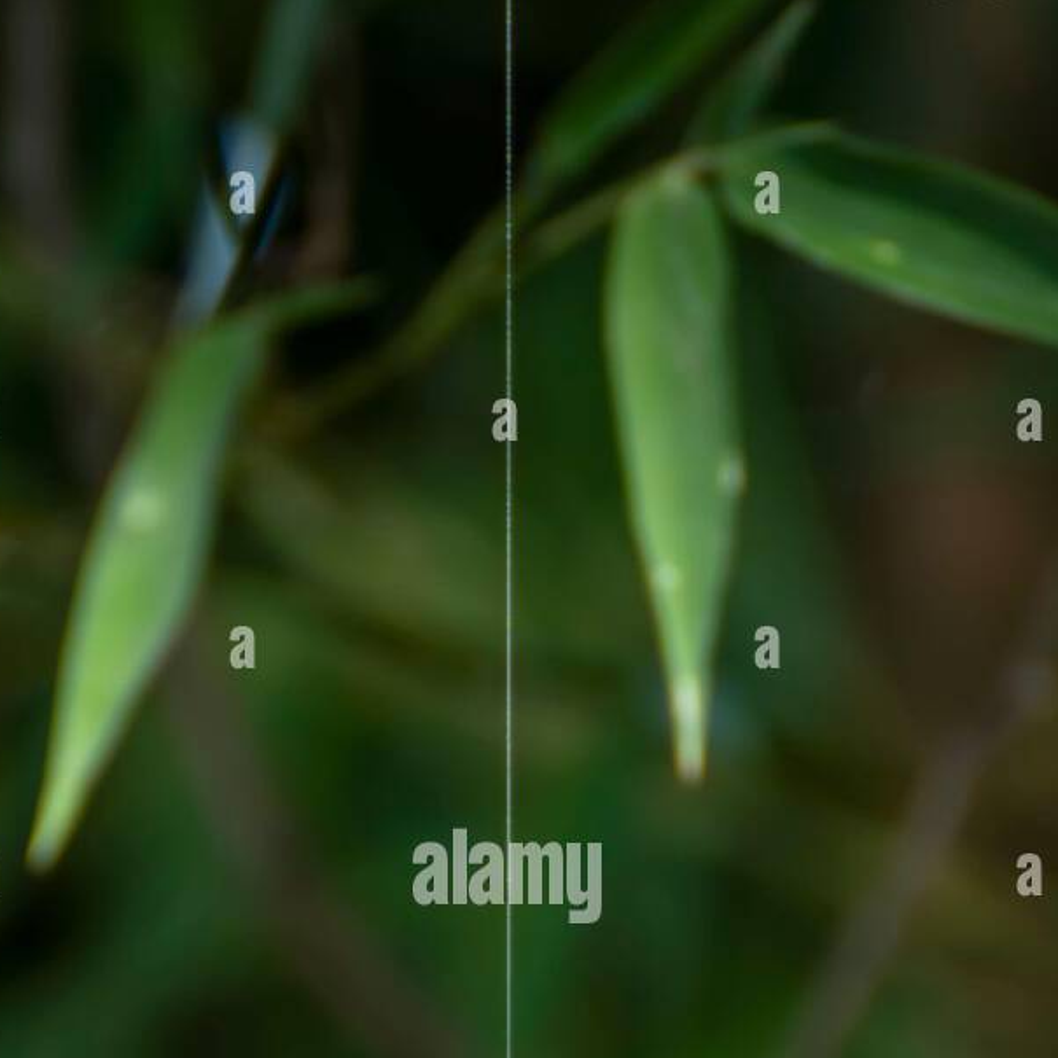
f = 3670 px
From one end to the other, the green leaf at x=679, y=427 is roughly 5 cm.
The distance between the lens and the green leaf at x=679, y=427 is 30 cm.
